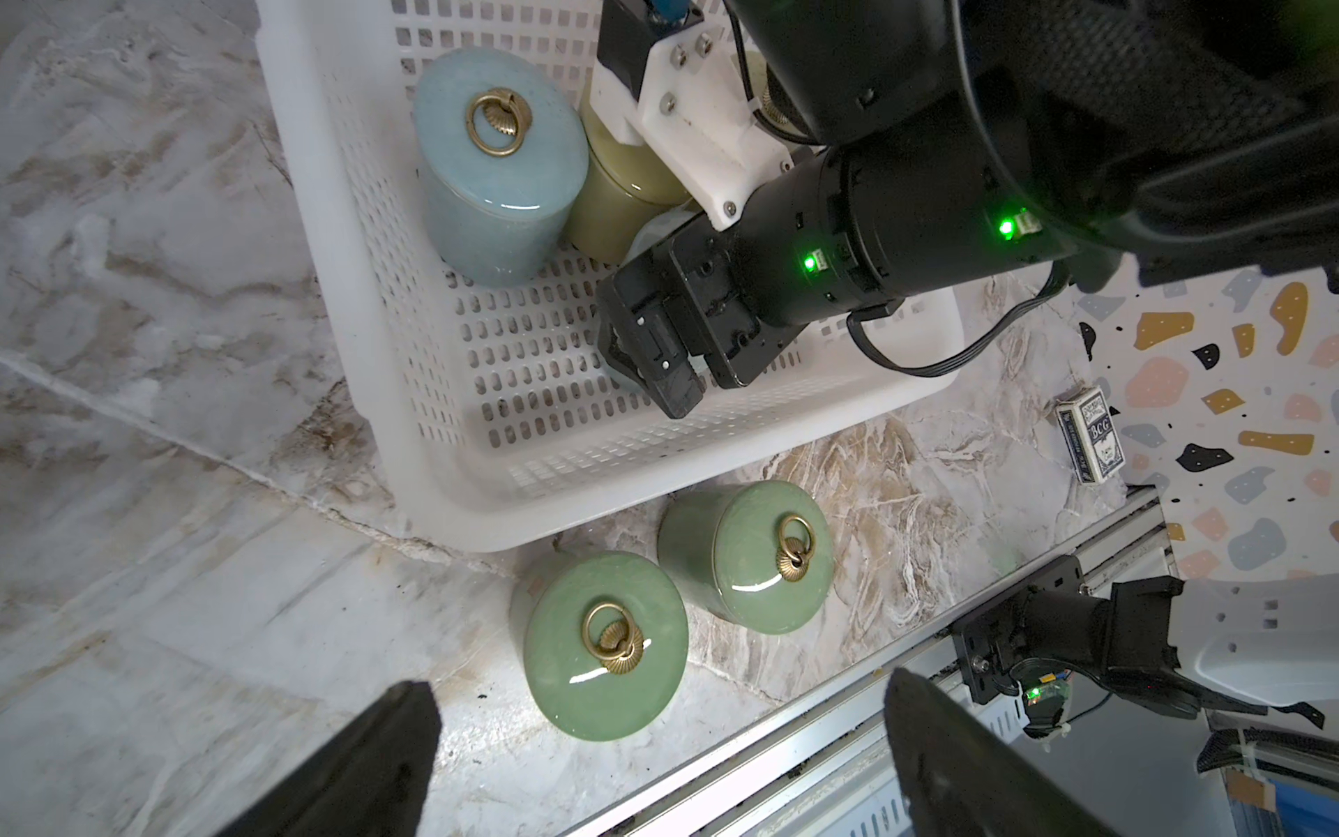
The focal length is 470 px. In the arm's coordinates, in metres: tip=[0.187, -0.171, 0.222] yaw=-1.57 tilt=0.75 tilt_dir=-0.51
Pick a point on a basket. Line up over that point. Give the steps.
Basket: pixel (518, 446)
Where the gripper would land: (543, 601)
Gap right in the picture: about -0.004 m
Gap up in the picture: about 0.076 m
Picture right, in the arm's axes = (cos(yaw), sin(yaw)) = (cos(-1.57), sin(-1.57)) = (0.001, -1.000)
Picture up, in the arm's axes = (-sin(yaw), cos(yaw)) = (1.000, 0.001)
Move = gap right * picture right + gap up * picture up = -0.004 * (0.001, -1.000) + 0.076 * (1.000, 0.001) = (0.076, 0.004) m
Goal = tip + move = (0.187, -0.171) + (0.076, 0.004) = (0.263, -0.167) m
Distance to move = sqrt(0.076^2 + 0.004^2) = 0.076 m
Lined up before the move (within 0.02 m)? 0.076 >= 0.02, so no
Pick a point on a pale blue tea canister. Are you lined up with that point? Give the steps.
Pale blue tea canister: pixel (495, 123)
Where the gripper would land: (543, 601)
Gap right in the picture: about -0.034 m
Gap up in the picture: about 0.195 m
Picture right, in the arm's axes = (cos(yaw), sin(yaw)) = (cos(-1.57), sin(-1.57)) = (0.001, -1.000)
Picture up, in the arm's axes = (-sin(yaw), cos(yaw)) = (1.000, 0.001)
Move = gap right * picture right + gap up * picture up = -0.034 * (0.001, -1.000) + 0.195 * (1.000, 0.001) = (0.195, 0.034) m
Goal = tip + move = (0.187, -0.171) + (0.195, 0.034) = (0.382, -0.137) m
Distance to move = sqrt(0.195^2 + 0.034^2) = 0.198 m
Lined up (within 0.02 m)? 0.198 >= 0.02, so no
